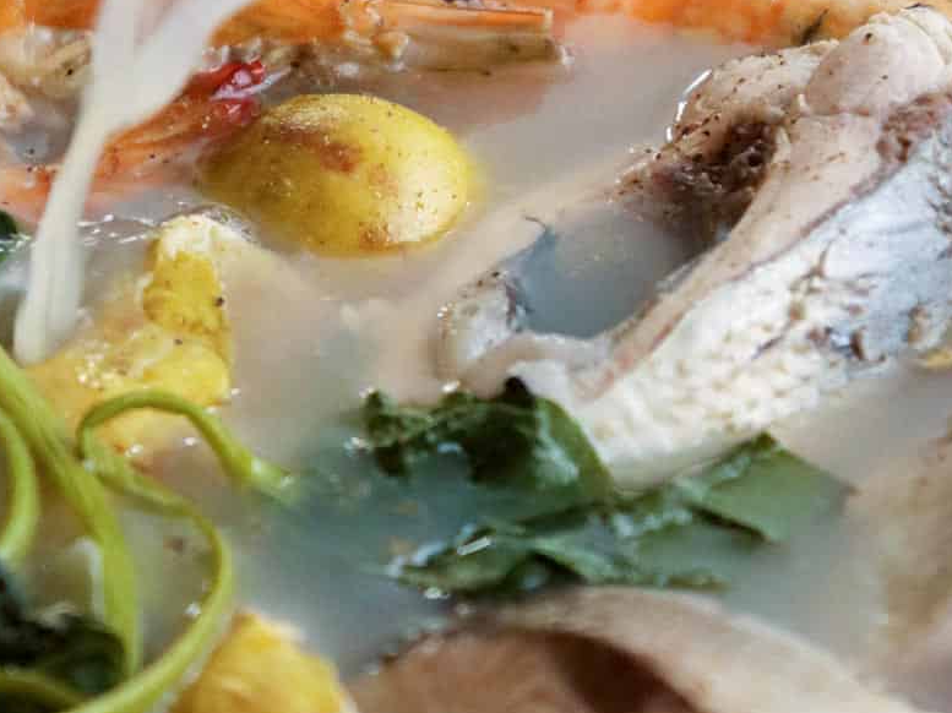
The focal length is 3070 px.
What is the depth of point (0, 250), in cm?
38.5
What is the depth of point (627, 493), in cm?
34.0
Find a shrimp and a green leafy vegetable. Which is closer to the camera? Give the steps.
Shrimp: at (31, 55), depth ≈ 42.4 cm
Green leafy vegetable: at (580, 499), depth ≈ 33.8 cm
Comparison: 33.8 < 42.4
Answer: green leafy vegetable
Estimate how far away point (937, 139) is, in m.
0.37
